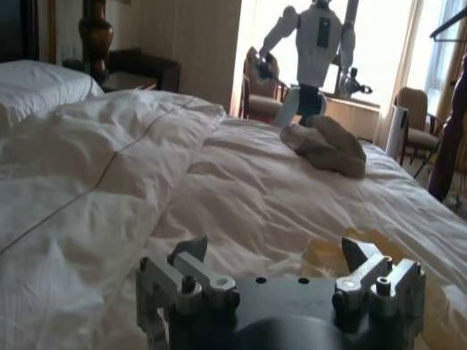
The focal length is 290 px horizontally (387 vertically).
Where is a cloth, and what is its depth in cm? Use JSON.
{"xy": [331, 149], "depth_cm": 130.6}
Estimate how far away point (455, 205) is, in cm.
315.4
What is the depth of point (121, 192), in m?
0.698
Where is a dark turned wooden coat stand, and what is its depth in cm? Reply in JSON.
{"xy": [442, 163], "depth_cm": 145.6}
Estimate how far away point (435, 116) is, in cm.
461.5
